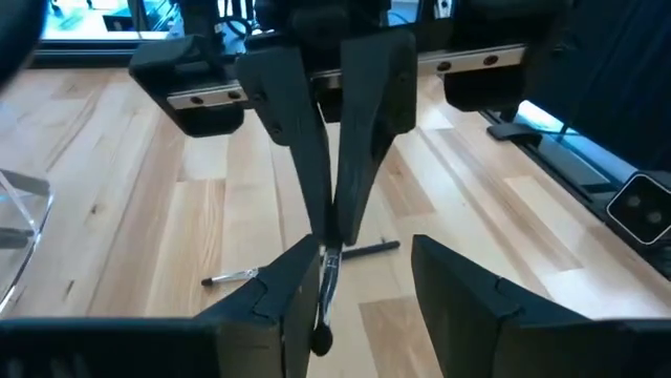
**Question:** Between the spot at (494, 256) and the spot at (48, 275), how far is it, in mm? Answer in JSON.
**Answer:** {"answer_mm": 316}

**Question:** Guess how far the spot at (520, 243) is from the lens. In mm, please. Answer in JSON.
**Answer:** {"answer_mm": 272}

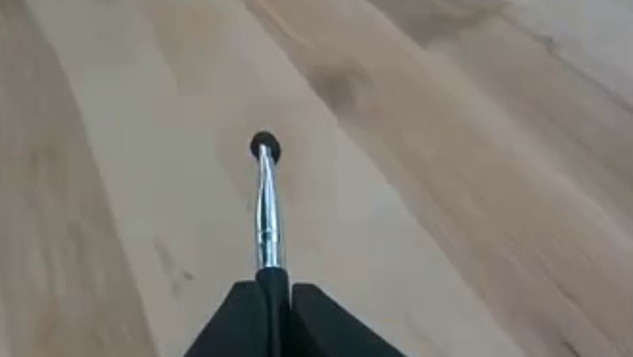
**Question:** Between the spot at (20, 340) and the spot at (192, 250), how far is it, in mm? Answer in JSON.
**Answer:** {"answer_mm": 62}

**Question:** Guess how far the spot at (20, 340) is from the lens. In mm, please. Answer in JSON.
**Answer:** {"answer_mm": 185}

